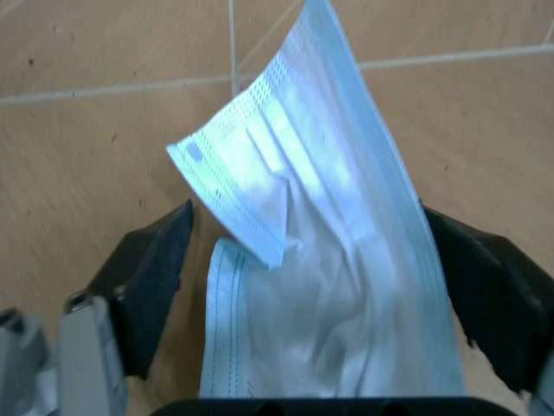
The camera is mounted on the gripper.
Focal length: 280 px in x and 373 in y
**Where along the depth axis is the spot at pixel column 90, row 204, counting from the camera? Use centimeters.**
16.6 cm.

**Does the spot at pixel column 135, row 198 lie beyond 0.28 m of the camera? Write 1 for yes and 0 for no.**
0

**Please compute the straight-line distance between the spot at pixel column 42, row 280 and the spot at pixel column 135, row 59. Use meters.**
0.122 m.

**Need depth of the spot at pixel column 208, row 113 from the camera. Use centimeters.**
18.4 cm.

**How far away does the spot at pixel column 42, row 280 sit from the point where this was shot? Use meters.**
0.153 m.

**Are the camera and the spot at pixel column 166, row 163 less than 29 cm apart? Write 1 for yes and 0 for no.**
1

